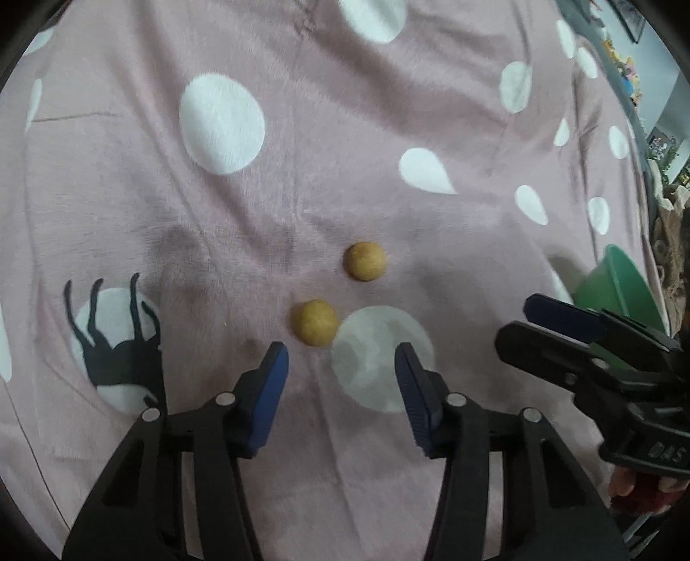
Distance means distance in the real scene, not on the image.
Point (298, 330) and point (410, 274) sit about 9.6 centimeters from each other.
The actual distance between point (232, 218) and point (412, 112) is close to 18.6 centimeters.
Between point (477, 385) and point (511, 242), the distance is 13.6 centimeters.
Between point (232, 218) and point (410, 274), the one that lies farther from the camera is point (410, 274).
